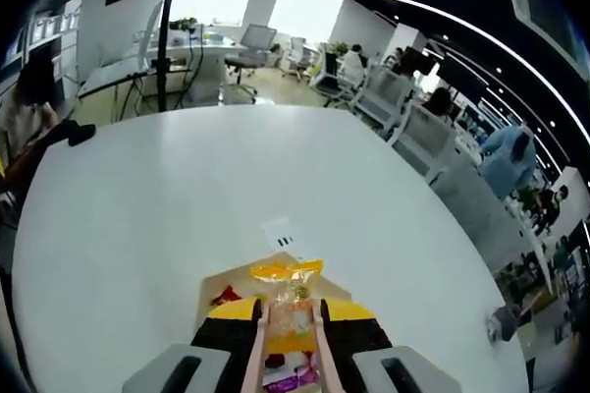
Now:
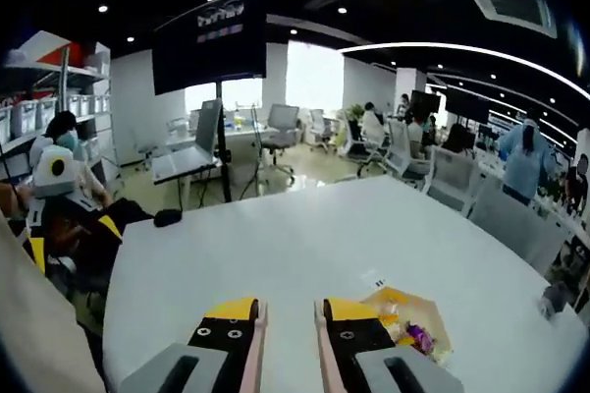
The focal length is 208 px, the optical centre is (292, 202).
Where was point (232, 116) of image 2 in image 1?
[202, 30]
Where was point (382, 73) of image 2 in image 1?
[381, 23]
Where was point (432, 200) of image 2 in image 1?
[394, 154]
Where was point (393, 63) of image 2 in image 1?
[396, 17]
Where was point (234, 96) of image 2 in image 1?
[213, 13]
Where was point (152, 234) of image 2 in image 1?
[64, 155]
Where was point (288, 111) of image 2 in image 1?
[264, 32]
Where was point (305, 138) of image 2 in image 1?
[280, 63]
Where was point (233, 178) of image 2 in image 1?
[192, 94]
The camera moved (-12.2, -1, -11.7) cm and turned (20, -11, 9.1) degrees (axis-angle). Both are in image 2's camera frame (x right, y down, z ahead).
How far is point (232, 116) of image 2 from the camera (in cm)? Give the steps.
In image 1: (202, 30)
Lens distortion: too large to triangulate
Depth by eye: about 244.3 cm
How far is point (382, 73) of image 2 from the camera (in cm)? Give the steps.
In image 1: (381, 23)
Lens distortion: too large to triangulate
Depth by eye: about 507.5 cm
